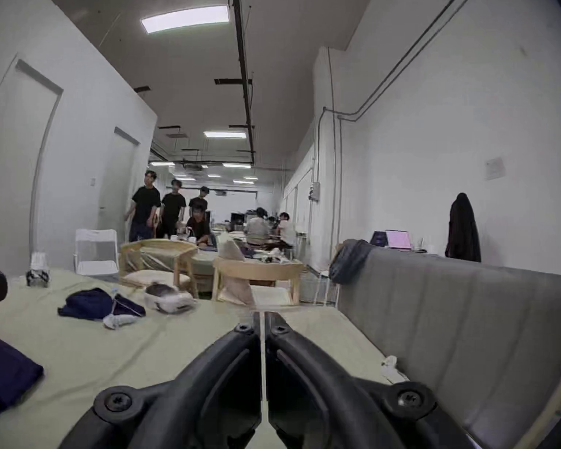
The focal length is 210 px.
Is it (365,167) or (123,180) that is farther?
(365,167)

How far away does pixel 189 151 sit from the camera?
764.2cm

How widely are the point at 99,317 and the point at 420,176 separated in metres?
2.934

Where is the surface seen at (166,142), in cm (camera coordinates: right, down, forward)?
(-482.6, -354.5, 760.4)

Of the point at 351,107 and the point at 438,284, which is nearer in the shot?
the point at 438,284

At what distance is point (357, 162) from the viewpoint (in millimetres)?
3754

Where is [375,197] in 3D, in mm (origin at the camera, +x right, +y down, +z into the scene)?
(1560, -431, 3201)

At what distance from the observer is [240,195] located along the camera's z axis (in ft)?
24.390

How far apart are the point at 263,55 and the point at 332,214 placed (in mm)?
4338

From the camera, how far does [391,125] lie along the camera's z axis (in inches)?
102.63

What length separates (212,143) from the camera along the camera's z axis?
25.055 ft

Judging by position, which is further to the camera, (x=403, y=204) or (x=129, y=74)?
(x=129, y=74)

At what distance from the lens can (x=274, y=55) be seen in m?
4.147

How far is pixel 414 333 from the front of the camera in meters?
0.484

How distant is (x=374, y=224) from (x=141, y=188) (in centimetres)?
398.9

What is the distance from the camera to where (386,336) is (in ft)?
2.010

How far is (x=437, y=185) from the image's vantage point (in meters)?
1.788

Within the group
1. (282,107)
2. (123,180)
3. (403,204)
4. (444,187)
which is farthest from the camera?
(282,107)

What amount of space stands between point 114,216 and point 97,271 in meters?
1.931

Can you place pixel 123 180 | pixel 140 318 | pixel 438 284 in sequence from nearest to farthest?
pixel 438 284 < pixel 140 318 < pixel 123 180

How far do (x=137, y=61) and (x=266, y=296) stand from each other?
655.9 centimetres

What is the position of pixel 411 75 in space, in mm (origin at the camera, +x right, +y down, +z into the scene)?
(1762, -1926, 1919)

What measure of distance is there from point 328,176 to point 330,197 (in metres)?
0.422
